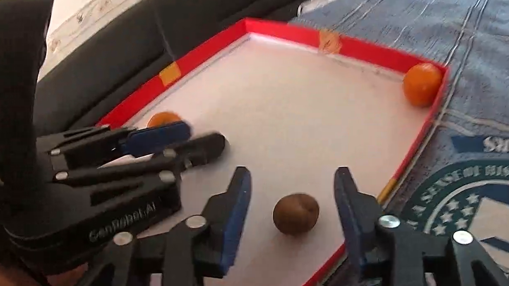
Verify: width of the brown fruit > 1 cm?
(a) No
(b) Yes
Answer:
b
